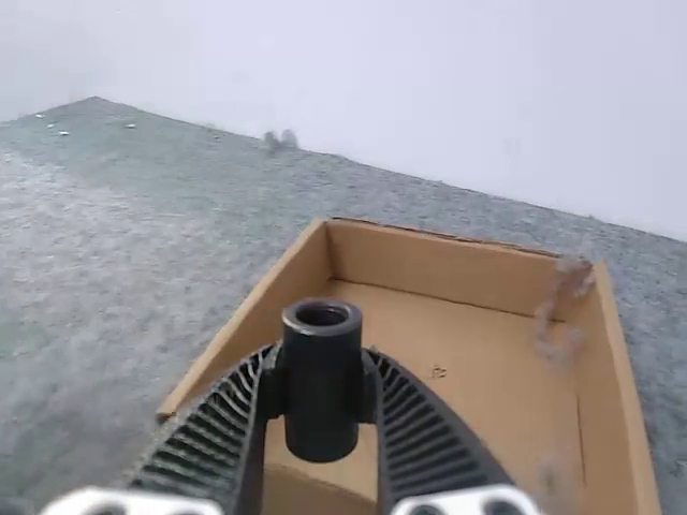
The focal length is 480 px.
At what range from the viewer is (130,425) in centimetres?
22.4

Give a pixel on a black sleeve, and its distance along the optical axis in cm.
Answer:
(320, 392), 11.2 cm

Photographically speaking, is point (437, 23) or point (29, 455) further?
point (437, 23)

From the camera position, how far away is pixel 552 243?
38.9cm

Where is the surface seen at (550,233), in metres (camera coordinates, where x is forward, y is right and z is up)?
(0.403, 0.164, 0.021)

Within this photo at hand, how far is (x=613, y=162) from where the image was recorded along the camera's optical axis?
1.297 feet

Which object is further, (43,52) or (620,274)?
(43,52)

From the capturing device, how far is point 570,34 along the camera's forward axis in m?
0.359

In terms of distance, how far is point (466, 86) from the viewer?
1.350ft

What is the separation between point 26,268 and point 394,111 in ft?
1.052

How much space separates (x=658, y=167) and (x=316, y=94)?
0.307 meters

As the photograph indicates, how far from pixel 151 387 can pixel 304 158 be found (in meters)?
0.316

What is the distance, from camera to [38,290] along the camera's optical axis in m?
0.302

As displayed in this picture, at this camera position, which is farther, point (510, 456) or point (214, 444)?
point (510, 456)

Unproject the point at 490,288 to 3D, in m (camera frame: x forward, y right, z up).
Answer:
(0.302, 0.086, -0.019)

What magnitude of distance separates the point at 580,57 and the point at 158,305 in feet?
1.142

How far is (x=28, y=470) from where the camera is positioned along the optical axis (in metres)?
0.201

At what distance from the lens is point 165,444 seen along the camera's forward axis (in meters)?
0.085
